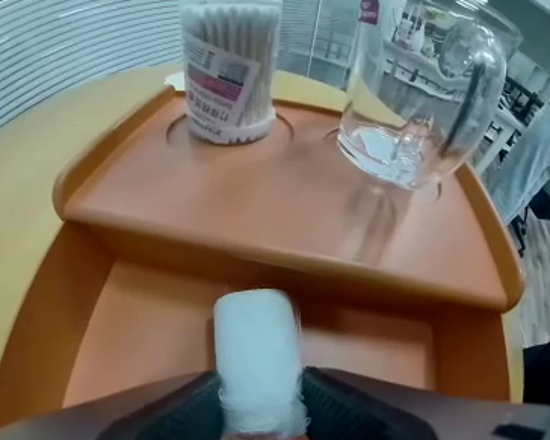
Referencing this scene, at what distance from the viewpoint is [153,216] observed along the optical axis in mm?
93

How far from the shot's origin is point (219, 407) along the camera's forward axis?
0.076 m

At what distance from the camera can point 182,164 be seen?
0.119 meters

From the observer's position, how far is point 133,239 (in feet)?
0.330

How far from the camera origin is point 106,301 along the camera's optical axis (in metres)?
0.121

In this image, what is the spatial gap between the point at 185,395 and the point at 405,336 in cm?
13.7

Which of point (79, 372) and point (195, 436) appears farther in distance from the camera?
point (79, 372)

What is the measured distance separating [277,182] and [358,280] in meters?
0.061

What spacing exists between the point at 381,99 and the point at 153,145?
0.423ft

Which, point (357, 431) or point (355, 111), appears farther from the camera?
point (355, 111)

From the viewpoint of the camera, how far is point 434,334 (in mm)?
128

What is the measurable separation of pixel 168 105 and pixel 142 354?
18.1 cm

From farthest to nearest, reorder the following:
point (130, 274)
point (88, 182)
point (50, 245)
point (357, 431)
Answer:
1. point (130, 274)
2. point (88, 182)
3. point (50, 245)
4. point (357, 431)

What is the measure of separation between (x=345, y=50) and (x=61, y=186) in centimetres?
286.9

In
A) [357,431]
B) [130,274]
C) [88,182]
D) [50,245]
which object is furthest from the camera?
[130,274]

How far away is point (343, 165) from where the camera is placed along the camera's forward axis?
132 mm

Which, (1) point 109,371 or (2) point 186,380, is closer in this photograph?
(2) point 186,380

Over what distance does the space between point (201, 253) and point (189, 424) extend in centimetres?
7.0

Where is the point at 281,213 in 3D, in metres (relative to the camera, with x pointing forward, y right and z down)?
(0.102, 0.003, -0.003)

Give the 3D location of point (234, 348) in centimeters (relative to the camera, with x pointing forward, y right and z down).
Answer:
(8.9, -1.7, 5.7)

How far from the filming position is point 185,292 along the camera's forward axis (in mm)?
133

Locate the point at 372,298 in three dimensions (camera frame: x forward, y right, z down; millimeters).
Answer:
(110, 52, 40)

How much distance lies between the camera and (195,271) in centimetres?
12.5
